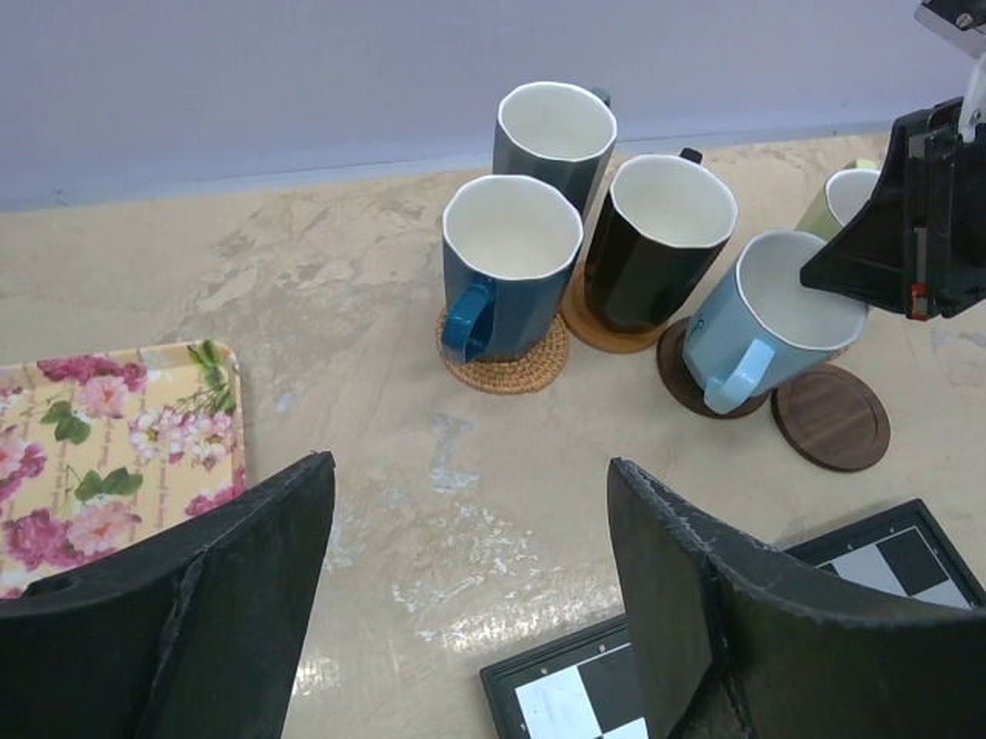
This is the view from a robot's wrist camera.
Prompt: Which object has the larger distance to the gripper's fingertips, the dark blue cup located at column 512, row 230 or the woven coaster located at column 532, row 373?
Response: woven coaster

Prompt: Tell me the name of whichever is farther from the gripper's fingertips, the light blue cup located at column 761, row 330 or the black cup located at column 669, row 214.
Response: black cup

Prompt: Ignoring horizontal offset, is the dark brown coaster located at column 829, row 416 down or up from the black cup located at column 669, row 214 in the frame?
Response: down

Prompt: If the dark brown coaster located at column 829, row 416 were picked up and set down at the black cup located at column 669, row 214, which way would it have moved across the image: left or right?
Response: left

